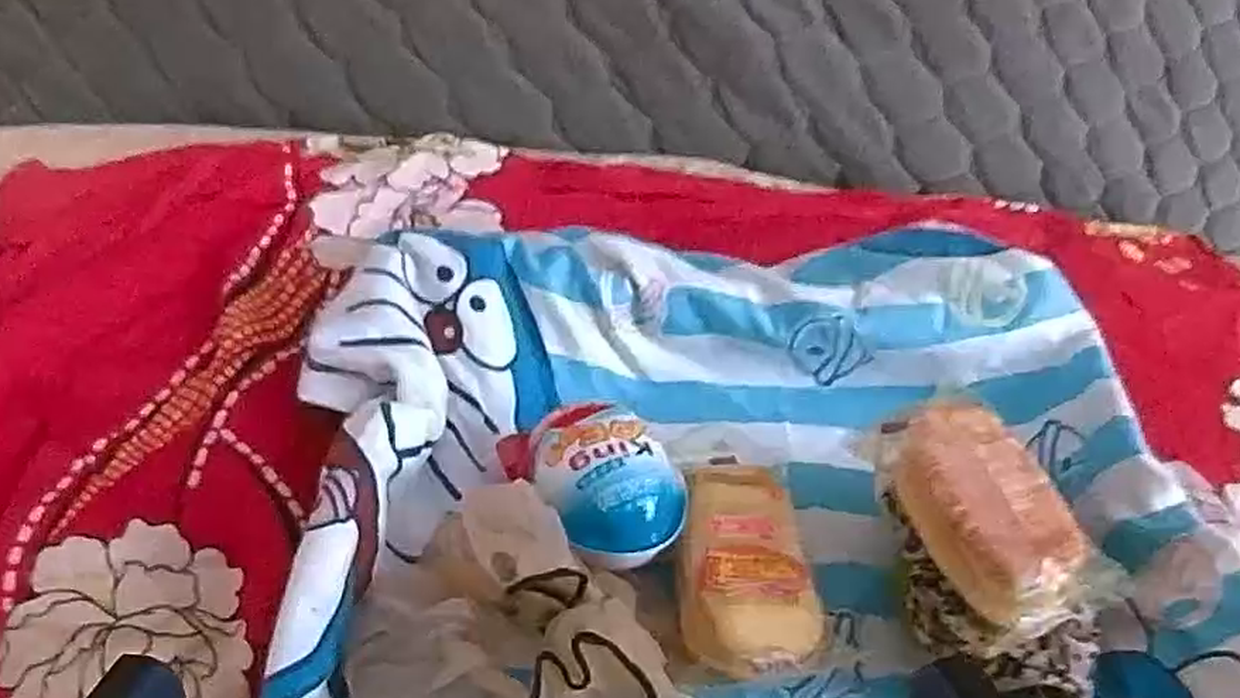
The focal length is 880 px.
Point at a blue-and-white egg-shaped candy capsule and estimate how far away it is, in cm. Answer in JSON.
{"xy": [605, 498], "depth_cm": 25.6}
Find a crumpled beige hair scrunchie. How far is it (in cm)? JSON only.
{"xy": [499, 646], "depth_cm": 22.6}
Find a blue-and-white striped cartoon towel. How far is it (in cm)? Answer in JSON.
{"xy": [711, 349], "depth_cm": 35.4}
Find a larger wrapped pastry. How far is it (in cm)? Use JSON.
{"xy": [986, 526], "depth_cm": 23.2}
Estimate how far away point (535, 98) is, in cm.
52.6
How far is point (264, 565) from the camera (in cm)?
27.2
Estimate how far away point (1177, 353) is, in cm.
39.1
